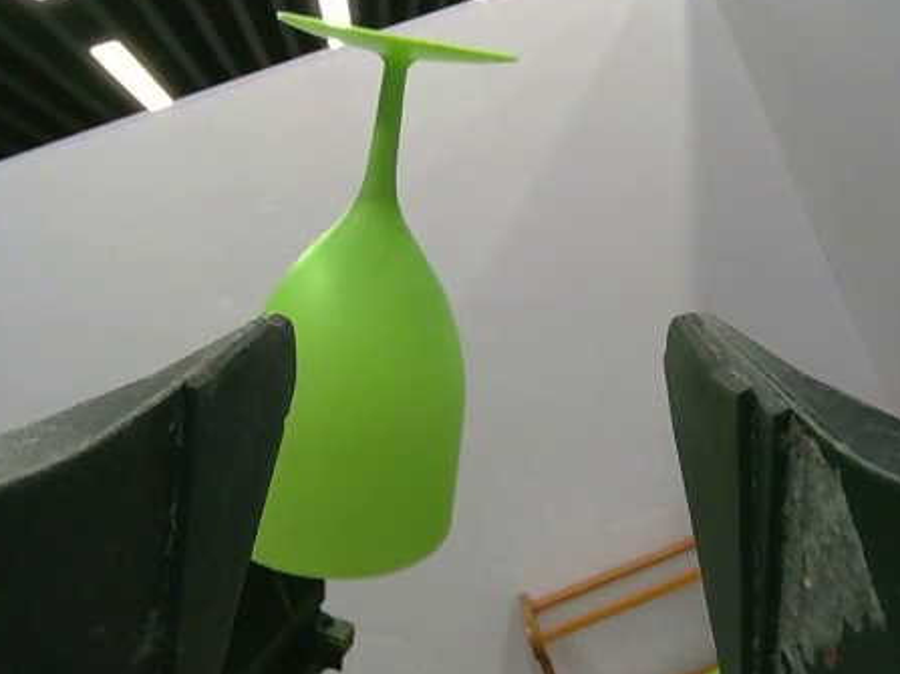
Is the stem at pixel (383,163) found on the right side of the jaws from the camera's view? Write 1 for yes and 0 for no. 0
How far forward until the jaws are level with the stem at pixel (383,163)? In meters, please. 0.099 meters.
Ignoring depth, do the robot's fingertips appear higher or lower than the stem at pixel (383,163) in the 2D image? Lower.
